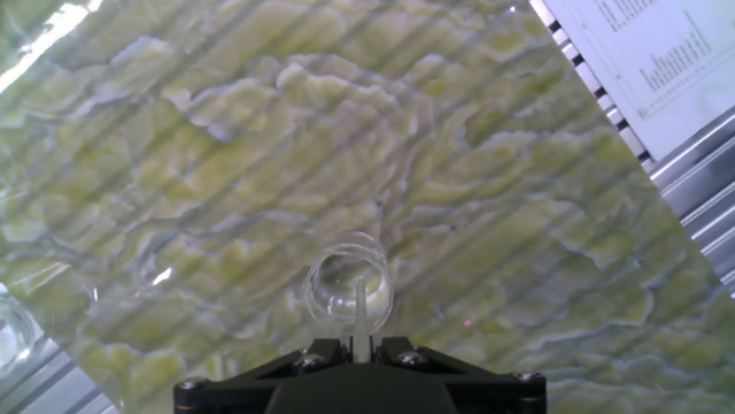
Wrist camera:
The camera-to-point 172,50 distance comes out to 507 mm.
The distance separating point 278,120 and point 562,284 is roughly 338 mm.
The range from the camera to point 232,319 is 553 mm.
